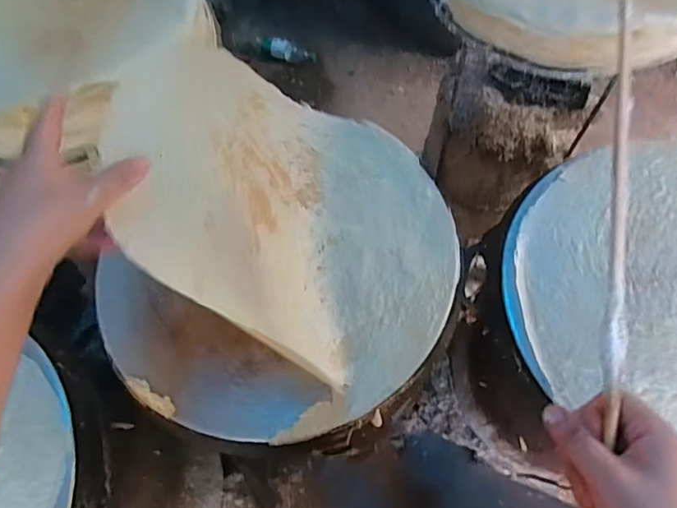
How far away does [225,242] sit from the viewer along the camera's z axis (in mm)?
407

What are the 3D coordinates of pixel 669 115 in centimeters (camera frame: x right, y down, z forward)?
(113.3, -47.5, 171.3)

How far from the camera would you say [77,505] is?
43.2 centimetres

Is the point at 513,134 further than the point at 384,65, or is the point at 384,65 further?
the point at 384,65

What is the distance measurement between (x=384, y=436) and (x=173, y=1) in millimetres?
1045

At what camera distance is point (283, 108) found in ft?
1.88

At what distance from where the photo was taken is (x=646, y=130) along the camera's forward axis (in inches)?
66.07

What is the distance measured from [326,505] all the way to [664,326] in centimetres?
95.1

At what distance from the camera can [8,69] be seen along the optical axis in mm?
602

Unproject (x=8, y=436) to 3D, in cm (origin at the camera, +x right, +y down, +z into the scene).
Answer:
(-29.2, 16.2, 44.2)

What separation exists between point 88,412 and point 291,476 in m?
0.84

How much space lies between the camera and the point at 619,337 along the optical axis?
12.20 inches

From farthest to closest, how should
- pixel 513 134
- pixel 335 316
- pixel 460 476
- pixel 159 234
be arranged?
pixel 460 476 > pixel 513 134 > pixel 335 316 > pixel 159 234

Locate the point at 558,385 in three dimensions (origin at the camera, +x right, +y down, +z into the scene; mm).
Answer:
(212, 127, 483)

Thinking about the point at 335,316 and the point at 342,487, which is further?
the point at 342,487

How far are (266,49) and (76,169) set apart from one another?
5.252 ft

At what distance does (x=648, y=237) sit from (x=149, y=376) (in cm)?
53.2

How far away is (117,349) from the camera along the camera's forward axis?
1.629 ft

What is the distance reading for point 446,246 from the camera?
1.697 feet

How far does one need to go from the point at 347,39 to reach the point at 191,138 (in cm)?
168.7

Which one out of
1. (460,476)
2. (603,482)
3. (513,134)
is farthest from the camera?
(460,476)

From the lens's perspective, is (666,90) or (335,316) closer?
(335,316)

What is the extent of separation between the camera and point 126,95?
1.223ft
